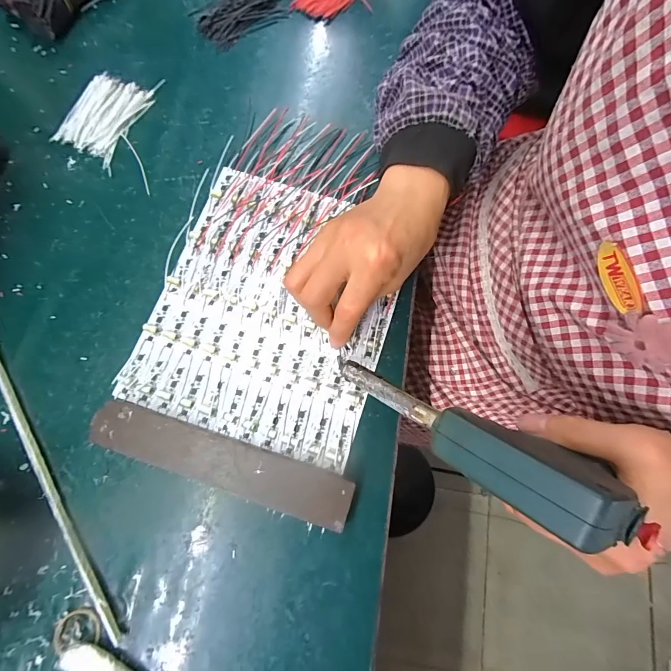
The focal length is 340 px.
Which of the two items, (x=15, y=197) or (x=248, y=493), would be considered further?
(x=15, y=197)

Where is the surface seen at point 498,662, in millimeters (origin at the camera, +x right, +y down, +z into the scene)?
(391, 784, 822)

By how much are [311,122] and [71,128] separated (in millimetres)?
247

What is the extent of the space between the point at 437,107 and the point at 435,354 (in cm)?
22.3

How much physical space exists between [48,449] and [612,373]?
0.413 meters

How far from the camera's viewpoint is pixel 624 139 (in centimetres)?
17.2

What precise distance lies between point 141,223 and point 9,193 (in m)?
0.141

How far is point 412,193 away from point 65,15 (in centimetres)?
47.1

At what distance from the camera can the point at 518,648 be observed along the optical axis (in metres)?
0.851

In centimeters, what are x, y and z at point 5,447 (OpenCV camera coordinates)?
(-26.2, 8.9, 27.3)

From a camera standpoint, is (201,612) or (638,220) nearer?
(638,220)

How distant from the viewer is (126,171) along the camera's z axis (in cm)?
34.3

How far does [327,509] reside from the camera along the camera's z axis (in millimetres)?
240

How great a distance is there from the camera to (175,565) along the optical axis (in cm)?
24.9

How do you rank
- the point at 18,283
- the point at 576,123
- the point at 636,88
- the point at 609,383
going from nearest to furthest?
the point at 636,88
the point at 576,123
the point at 609,383
the point at 18,283

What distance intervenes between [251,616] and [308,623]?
1.57 inches

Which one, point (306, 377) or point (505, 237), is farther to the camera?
point (505, 237)

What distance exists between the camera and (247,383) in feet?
0.920

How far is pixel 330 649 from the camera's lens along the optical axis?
0.759ft

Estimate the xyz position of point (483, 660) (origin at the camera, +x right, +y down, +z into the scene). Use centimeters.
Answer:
(35.3, 77.6, 82.1)

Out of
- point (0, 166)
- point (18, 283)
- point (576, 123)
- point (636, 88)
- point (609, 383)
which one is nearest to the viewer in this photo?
point (636, 88)

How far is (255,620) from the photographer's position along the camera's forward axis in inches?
9.37

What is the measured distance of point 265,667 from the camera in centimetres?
23.0
